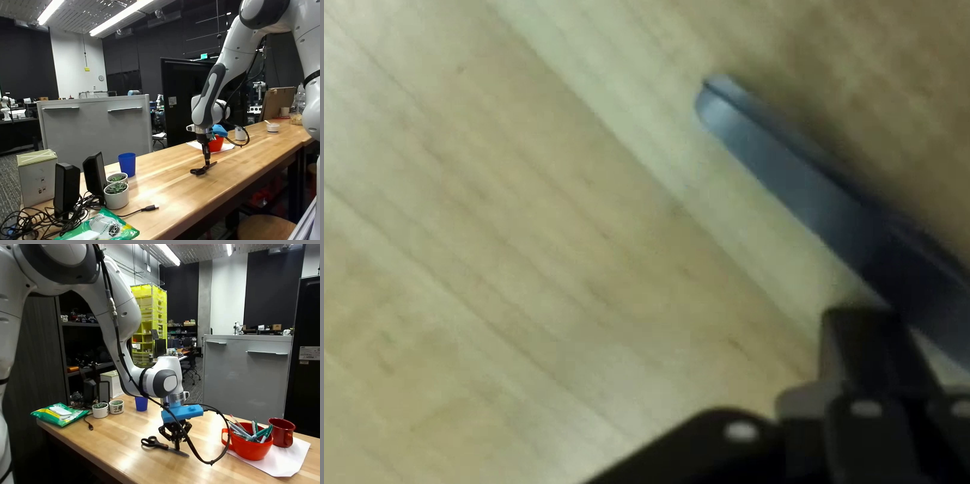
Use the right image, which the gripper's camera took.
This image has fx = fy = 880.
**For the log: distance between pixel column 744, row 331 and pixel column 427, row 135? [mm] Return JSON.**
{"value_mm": 73}

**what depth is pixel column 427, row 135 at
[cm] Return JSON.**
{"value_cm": 17.5}

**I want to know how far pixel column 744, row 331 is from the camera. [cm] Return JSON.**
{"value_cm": 17.1}

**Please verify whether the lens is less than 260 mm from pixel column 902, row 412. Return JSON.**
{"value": true}

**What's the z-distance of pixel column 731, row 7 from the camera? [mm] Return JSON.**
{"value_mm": 160}

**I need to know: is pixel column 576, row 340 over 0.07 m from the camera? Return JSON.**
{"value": true}

